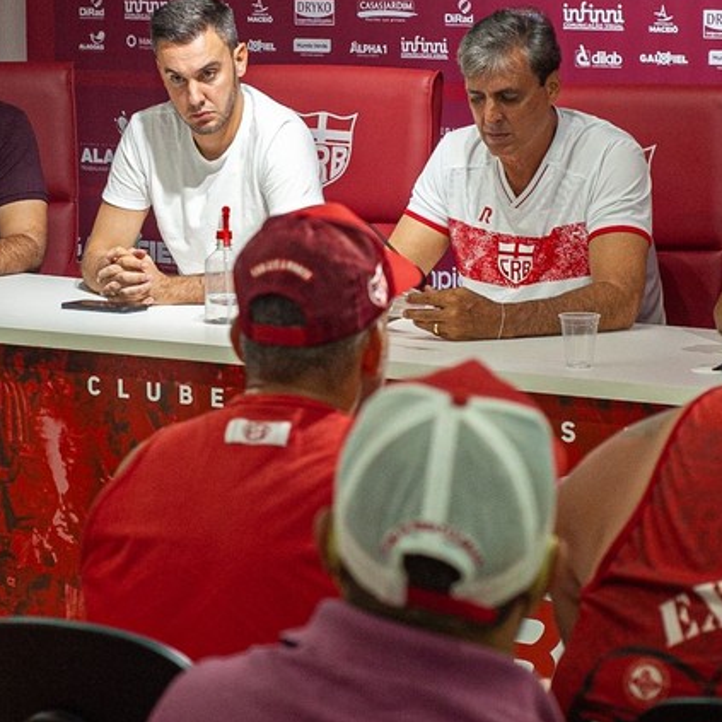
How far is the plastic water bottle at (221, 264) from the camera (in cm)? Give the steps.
Edges: (224, 205), (226, 324)
Real size ≈ 19.5 cm
Size in pixels = √((226 - 224)² + (324 - 205)²) = 119 px
Focal length ≈ 1880 px
Distance from the camera = focal length · real size / size in pixels = 1880 · 19.5 / 119 = 308.1 cm
